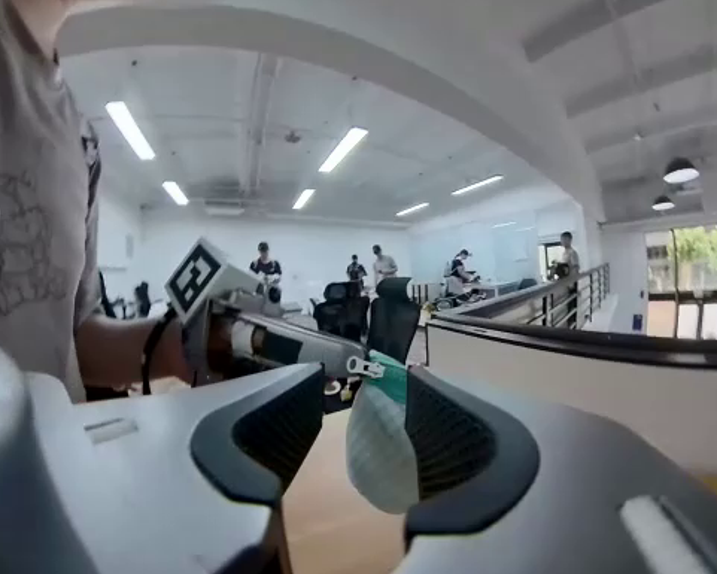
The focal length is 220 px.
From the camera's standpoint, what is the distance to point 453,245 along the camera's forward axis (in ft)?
18.814

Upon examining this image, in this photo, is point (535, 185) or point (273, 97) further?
point (535, 185)

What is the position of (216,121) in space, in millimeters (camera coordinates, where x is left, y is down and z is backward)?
(2225, -2470, -2589)

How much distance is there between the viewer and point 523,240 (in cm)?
428.7

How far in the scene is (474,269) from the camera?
5.299 m

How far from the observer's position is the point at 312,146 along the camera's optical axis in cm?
384.4

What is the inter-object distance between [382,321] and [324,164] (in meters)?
2.593

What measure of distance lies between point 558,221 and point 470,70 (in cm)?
447.6

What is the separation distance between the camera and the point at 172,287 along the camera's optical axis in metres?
0.179

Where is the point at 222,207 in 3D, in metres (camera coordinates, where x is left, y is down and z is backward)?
(3.482, -1.933, -5.035)

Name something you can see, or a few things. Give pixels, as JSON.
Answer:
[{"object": "pouch", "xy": [383, 452]}]

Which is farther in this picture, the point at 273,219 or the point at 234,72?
the point at 273,219

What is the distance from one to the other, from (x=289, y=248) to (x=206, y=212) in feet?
7.991

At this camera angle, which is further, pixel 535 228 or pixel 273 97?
pixel 535 228

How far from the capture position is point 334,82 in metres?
2.243

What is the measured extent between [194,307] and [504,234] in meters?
5.852

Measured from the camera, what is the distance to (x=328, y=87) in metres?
2.317

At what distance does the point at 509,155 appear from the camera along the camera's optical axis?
3.915m
